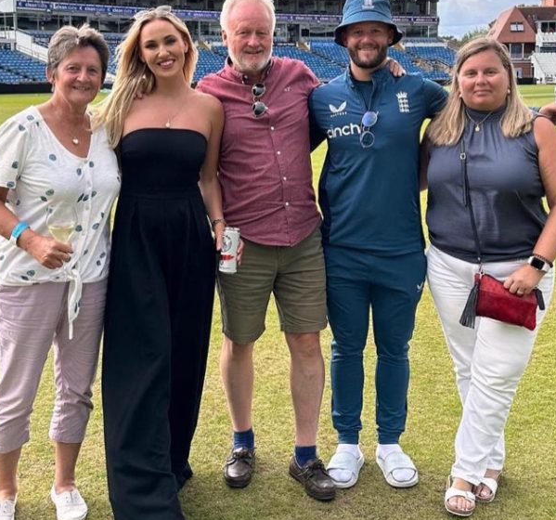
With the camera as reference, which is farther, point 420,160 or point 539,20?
point 539,20

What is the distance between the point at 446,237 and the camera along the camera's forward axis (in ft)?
10.9

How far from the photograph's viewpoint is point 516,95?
3.20 meters

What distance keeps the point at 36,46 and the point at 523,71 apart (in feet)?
149

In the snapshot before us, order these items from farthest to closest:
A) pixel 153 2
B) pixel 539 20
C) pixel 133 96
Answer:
1. pixel 539 20
2. pixel 153 2
3. pixel 133 96

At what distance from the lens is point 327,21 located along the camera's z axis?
68.5 metres

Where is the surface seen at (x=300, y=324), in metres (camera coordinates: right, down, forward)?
(0.10, 0.30, 3.51)

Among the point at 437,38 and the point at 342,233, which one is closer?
the point at 342,233

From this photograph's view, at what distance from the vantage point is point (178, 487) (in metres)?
3.41

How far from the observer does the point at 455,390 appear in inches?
177

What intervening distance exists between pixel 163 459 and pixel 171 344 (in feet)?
1.57

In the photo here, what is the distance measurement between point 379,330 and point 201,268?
96 centimetres

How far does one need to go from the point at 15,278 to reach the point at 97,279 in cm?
33

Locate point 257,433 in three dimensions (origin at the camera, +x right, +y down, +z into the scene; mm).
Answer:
(-109, 926, 4000)

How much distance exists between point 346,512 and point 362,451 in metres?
0.59

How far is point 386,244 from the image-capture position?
3.46 meters

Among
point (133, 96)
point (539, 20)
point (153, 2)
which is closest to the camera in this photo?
point (133, 96)

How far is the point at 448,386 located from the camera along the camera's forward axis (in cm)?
454

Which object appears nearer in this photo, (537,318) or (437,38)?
(537,318)

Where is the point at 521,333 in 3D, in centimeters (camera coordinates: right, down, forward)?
(104, 32, 318)

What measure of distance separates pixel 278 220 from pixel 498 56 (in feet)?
3.91

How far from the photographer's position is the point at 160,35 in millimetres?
3080

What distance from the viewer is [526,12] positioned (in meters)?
78.4
